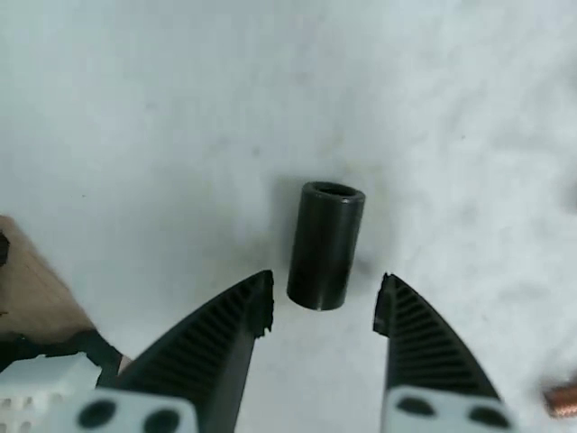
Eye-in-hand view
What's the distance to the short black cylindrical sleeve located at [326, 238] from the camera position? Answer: Approx. 10.8 centimeters.
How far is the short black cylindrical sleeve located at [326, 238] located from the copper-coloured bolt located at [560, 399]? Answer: Approx. 9.2 centimeters.
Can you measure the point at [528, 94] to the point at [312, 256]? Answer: Approx. 7.1 centimeters.
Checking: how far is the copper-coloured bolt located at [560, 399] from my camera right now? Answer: Approx. 12.6 centimeters.
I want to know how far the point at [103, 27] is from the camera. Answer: Approx. 11.0 centimeters.
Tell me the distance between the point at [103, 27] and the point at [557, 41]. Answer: Approx. 11.8 centimeters.
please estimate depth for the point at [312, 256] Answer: Approx. 11.0 centimeters.
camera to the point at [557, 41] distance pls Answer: Approx. 10.2 centimeters.
